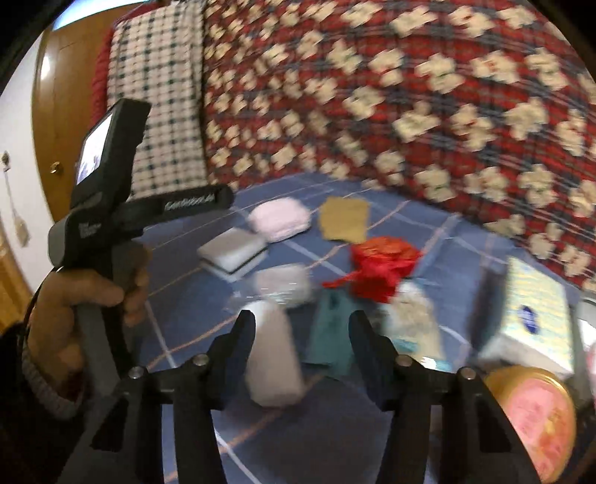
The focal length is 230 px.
Depth of the white block at (x=274, y=357) from the viewer in metres? A rough figure will do. 0.12 m
Q: distance between the spot at pixel (x=372, y=135) and the white block at (x=274, y=357) in metres? A rough figure will do. 0.42 m
Need depth of the spot at pixel (x=148, y=89) from the camera. Use metres. A rough figure will do. 0.53 m
What depth would a depth sensor at the camera report for the spot at pixel (x=372, y=135) in metres? A rough figure will do. 0.38 m
What's the z-distance of the spot at pixel (x=313, y=215) from the camera in metres? A rough figure will do. 0.35 m
Do you think the spot at pixel (x=453, y=164) or the spot at pixel (x=136, y=274) is closer to the camera? The spot at pixel (x=136, y=274)
Can you tell how far the spot at pixel (x=283, y=133) is from the camera in metres? A rough figure will do. 0.58 m
Estimate the distance from the camera to the spot at pixel (x=408, y=339). Use metres. A rough figure will do. 0.14 m
